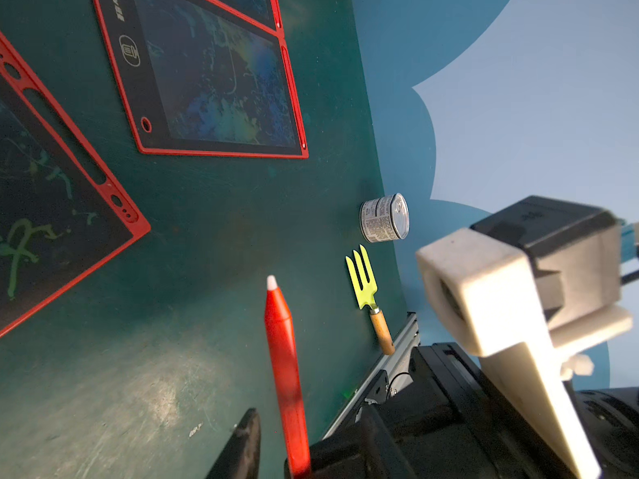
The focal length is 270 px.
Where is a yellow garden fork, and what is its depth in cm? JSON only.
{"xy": [365, 293], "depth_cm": 46.6}
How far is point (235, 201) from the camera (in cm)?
27.9
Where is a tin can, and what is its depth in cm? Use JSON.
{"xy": [384, 220], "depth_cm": 44.8}
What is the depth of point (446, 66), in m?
0.494
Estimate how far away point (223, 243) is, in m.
0.264
